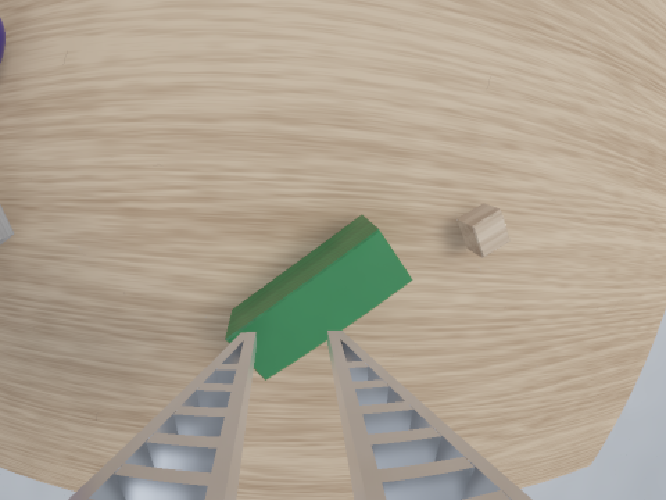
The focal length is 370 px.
Q: Pixel (550, 346) vs the cube at (483, 229): is the first one farther from the camera? Format: JSON
A: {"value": true}
Q: For my depth test, please say which of the block at (319, 296) and pixel (292, 379) is the farther object. Format: JSON
A: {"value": "pixel (292, 379)"}
Q: If you stretched a string from pixel (276, 324) straight to the cube at (483, 229), how long would it be in cm? Format: JSON
A: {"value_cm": 10.6}
Q: Checking: how far is the block at (319, 296) from pixel (550, 346) in cm? Format: JSON
A: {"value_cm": 18.0}
Q: the depth at pixel (276, 324) in cm? Format: JSON
A: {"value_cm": 15.4}
Q: Work out which of pixel (269, 461) and pixel (45, 288) is closer to the camera. Format: JSON
A: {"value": "pixel (45, 288)"}
Q: whether pixel (292, 207) is farther from the viewer than pixel (570, 428)
Format: JSON
A: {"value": false}
